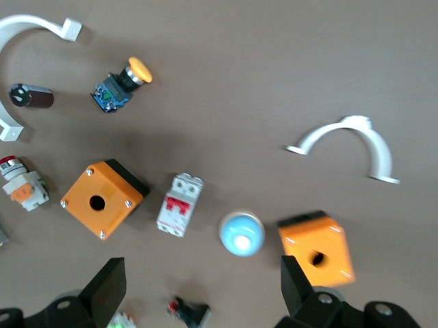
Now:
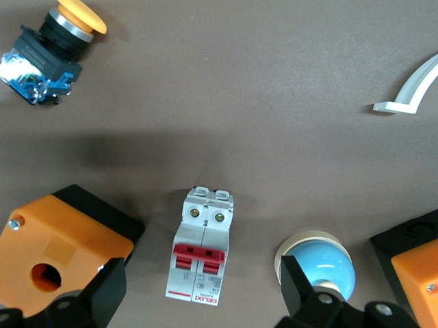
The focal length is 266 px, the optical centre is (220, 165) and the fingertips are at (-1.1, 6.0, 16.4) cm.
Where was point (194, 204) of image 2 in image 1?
[180, 180]
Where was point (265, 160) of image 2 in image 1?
[224, 165]
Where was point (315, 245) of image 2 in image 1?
[244, 217]
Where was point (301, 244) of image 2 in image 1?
[237, 216]
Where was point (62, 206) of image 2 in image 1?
[109, 168]
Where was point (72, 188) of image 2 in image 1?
[113, 161]
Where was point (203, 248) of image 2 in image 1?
[180, 200]
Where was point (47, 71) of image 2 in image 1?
[117, 97]
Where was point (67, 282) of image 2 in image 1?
[108, 207]
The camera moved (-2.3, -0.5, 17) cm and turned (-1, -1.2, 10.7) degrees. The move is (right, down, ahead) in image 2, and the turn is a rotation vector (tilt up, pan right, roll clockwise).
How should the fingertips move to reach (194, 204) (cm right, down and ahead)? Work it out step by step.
Match in image 1: (180, 180)
Lens distortion: small
Without the rotation = (180, 180) rotated by (1, 1.2, -10.7) degrees = (189, 182)
Disparity in y = 182 - 204 = -22 px
Pixels from centre = 182 - 165 = 17 px
Depth = (focal length × move down - pixels from centre × move ahead) / disparity = (266 × (-0.5) - 17 × 17) / (-22) = (-133 - 289) / (-22) = -422 / (-22) = 19.2 cm
Right of the camera = (x - centre x) × depth / focal length = (194 - 220) × 19.2 / 266 = -1.9 cm
Down from the camera = (y - centre y) × depth / focal length = (204 - 165) × 19.2 / 266 = 2.8 cm
From the fingertips = (right, down, depth) - fingertips = (-1.9, 2.8, 19.2) - (-1.1, 6.0, 16.4) = (-0.8, -3.2, 2.8) cm
Would closing now pinch that exact spot? no
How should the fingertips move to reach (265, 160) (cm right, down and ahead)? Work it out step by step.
Match in image 1: (224, 165)
Lens distortion: small
Without the rotation = (224, 165) rotated by (1, 1.2, -10.7) degrees = (229, 159)
Disparity in x = 229 - 265 = -36 px
Pixels from centre = 229 - 220 = 9 px
Depth = (focal length × move right - pixels from centre × move ahead) / disparity = (266 × (-2.3) - 9 × 17) / (-36) = (-611.8 - 153) / (-36) = -764.8 / (-36) = 21.2 cm
Right of the camera = (x - centre x) × depth / focal length = (265 - 220) × 21.2 / 266 = 3.6 cm
Down from the camera = (y - centre y) × depth / focal length = (160 - 165) × 21.2 / 266 = -0.4 cm
From the fingertips = (right, down, depth) - fingertips = (3.6, -0.4, 21.2) - (-1.1, 6.0, 16.4) = (4.7, -6.4, 4.8) cm
Would closing now pinch that exact spot? no
